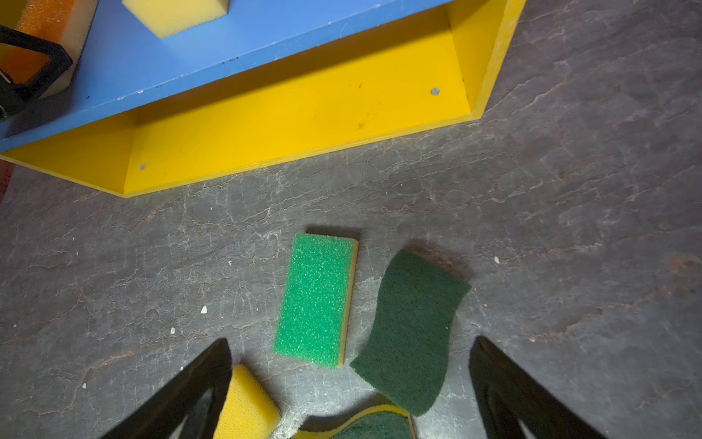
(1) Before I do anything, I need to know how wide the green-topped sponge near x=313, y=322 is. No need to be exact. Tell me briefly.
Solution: Looks like 7 cm.
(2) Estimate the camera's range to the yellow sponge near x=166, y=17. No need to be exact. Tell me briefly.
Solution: 19 cm from the camera.
